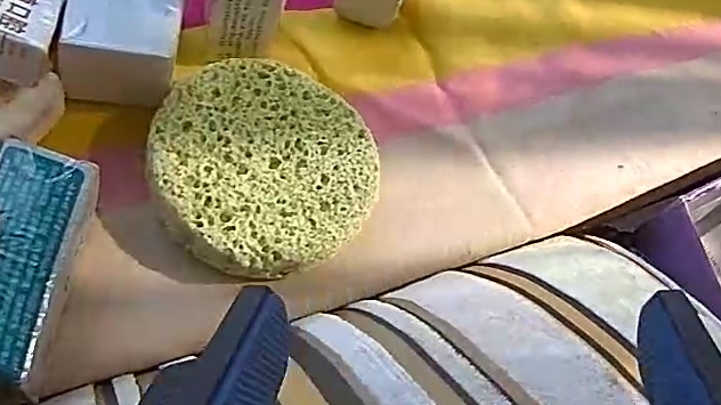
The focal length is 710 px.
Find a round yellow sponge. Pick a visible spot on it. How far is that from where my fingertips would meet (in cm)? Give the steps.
Where the fingertips would meet: at (457, 298), depth ≈ 13.1 cm
Round yellow sponge: at (265, 172), depth ≈ 22.4 cm
Forward = object depth − fingertip depth = 22.4 − 13.1 = 9.3 cm
Right of the fingertips ≈ -6.3 cm
Down from the fingertips ≈ -1.6 cm
Distance = √(forward² + right² + down²) = √(9.3² + (-6.3)² + (-1.6)²) = 11.3 cm
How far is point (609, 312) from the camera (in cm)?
21.0
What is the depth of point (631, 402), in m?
0.171
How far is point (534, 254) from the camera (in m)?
0.254
